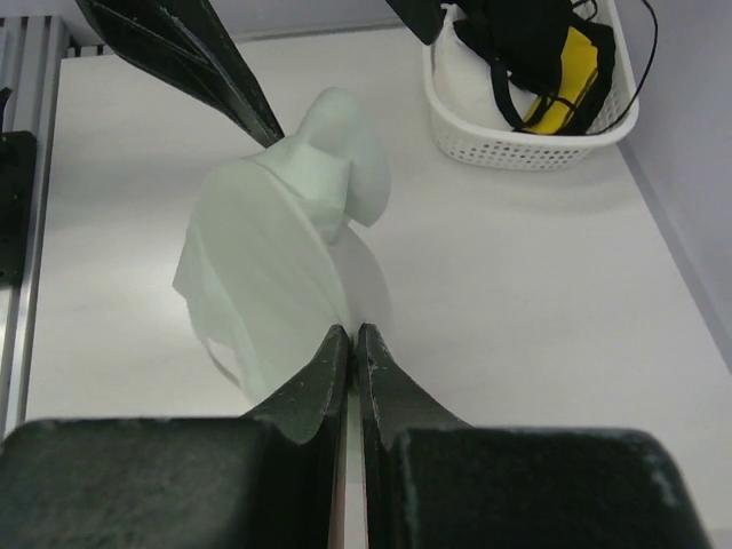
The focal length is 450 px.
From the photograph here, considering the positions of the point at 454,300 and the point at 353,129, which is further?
the point at 454,300

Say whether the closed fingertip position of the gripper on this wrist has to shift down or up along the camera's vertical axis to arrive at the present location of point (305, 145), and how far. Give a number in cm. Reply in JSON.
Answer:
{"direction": "up", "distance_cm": 6.6}

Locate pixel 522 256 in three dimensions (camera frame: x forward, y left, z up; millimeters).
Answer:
(506, -177, 24)

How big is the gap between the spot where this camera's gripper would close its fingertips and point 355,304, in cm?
1.2

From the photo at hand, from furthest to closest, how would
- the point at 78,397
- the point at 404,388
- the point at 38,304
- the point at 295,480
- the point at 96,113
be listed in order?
1. the point at 96,113
2. the point at 38,304
3. the point at 78,397
4. the point at 404,388
5. the point at 295,480

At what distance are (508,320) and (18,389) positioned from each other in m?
0.487

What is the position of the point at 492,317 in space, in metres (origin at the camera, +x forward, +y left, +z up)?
(0.475, -0.134, -0.041)

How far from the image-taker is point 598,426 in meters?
0.436

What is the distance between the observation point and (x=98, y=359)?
436mm

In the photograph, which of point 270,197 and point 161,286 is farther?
point 161,286

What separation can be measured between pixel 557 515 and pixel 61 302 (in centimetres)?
53.8

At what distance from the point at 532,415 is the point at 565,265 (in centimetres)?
17.5

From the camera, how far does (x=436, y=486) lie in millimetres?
32

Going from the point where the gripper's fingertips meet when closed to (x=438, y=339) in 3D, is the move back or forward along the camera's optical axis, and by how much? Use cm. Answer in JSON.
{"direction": "forward", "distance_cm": 31.4}

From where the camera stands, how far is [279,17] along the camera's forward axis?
655 mm

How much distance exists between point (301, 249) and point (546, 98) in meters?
0.485

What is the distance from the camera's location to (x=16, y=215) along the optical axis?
1.572 ft

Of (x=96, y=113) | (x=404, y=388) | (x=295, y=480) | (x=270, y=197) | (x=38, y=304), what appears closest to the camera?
(x=295, y=480)

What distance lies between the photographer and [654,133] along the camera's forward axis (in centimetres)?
55.4

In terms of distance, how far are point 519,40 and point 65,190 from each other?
0.535 m

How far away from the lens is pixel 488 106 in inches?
19.85

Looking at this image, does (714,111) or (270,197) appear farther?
(714,111)

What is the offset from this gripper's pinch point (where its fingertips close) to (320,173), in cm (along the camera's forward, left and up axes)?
(0.7, 1.2, 5.7)

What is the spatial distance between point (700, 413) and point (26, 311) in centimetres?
69.1

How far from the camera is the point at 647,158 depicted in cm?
57.2

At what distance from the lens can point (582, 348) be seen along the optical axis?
467 mm

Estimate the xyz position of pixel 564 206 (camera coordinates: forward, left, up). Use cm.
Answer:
(53.6, -23.9, 8.6)
